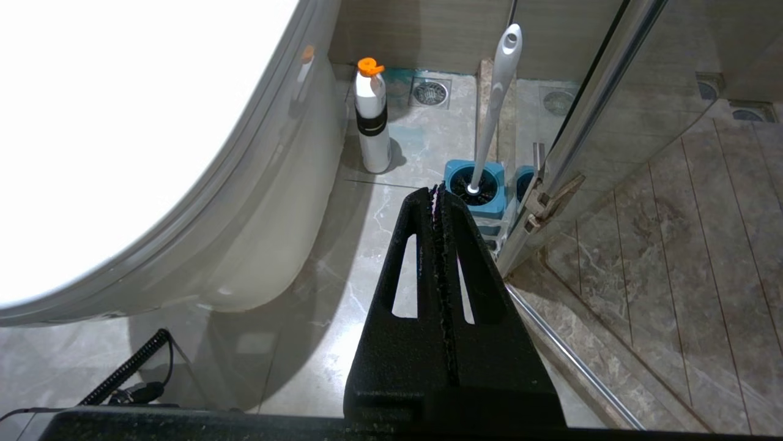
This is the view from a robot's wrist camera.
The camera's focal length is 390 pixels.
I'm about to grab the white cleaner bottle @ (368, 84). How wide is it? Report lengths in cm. around 5.3 centimetres
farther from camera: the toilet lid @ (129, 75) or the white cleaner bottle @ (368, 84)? the white cleaner bottle
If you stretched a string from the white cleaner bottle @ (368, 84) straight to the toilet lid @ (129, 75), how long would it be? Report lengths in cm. around 33.5 centimetres
